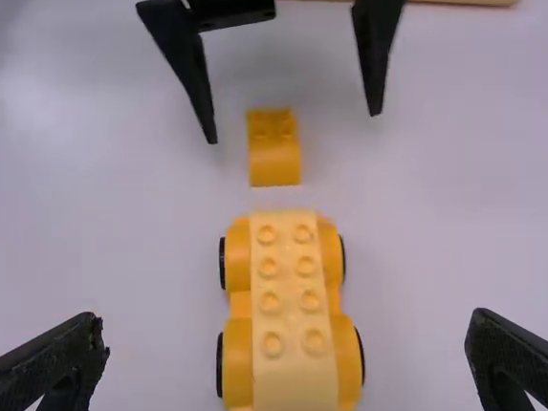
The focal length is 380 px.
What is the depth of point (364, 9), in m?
0.21
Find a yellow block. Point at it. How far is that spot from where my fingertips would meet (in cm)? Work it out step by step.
Where the fingertips would meet: pixel (285, 333), depth ≈ 9.5 cm
Yellow block: pixel (272, 128), depth ≈ 23.5 cm
Ahead = object depth - fingertip depth = 23.5 - 9.5 = 14.0 cm
Right of the fingertips ≈ -0.7 cm
Down from the fingertips ≈ -7.7 cm
Straight-line distance = √(ahead² + right² + down²) = √(14.0² + (-0.7)² + (-7.7)²) = 16.0 cm
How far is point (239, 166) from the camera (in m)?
0.24
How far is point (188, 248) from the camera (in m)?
0.21
